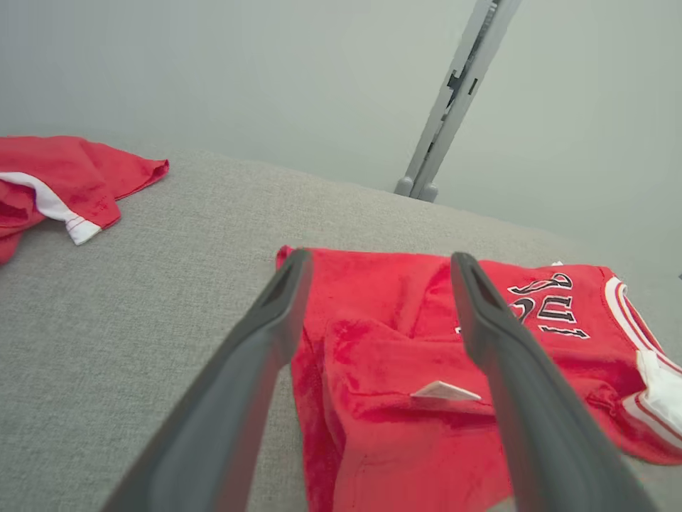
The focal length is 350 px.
The camera's distance to pixel (610, 222) is greater than its distance to pixel (272, 240) by 62 cm.
Relative to the camera, pixel (63, 300) sits at a depth of 23 cm.
From the viewpoint of this photo, pixel (49, 274) is 24 cm away.
